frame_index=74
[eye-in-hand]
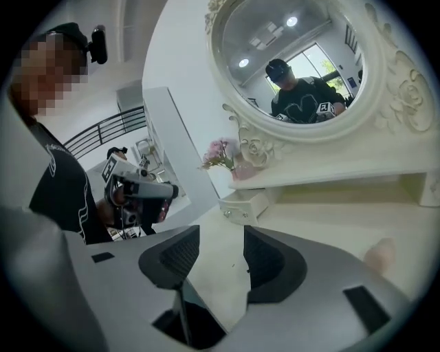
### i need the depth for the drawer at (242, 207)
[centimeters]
The drawer at (242, 207) sits about 27.2 centimetres away.

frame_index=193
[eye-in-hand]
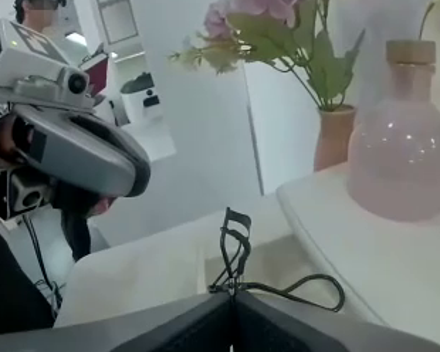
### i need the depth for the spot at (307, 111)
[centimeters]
About 37.1 centimetres from the camera.

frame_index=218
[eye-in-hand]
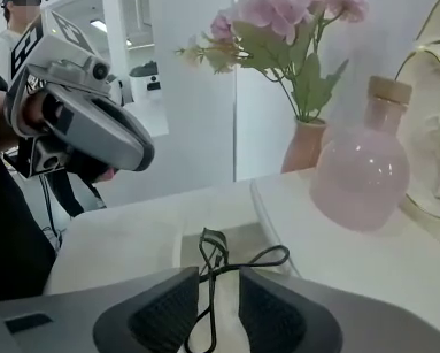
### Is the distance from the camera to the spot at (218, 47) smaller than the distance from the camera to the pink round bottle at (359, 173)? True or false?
False.

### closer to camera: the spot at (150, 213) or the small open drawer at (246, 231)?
The small open drawer at (246, 231), by the look of it.

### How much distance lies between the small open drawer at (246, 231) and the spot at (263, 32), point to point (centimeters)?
approx 18.6 centimetres

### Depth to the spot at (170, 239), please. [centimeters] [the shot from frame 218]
It's roughly 22.6 centimetres from the lens.

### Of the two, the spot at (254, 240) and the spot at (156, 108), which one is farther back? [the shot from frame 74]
The spot at (156, 108), I'd say.

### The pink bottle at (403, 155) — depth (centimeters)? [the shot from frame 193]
Roughly 10.2 centimetres from the viewpoint.

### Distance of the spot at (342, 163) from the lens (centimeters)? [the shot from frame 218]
Looks like 11.5 centimetres.

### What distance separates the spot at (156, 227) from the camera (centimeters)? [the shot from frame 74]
Roughly 67.1 centimetres.

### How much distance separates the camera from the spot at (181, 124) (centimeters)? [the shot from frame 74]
86.0 centimetres.

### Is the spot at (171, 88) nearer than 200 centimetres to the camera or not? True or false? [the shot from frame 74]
True.

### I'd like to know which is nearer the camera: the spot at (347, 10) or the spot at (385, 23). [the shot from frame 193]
It's the spot at (385, 23).

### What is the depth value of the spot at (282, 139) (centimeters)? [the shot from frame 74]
29.7 centimetres from the camera.

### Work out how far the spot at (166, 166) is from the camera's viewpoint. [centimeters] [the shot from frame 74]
It's 133.5 centimetres away.

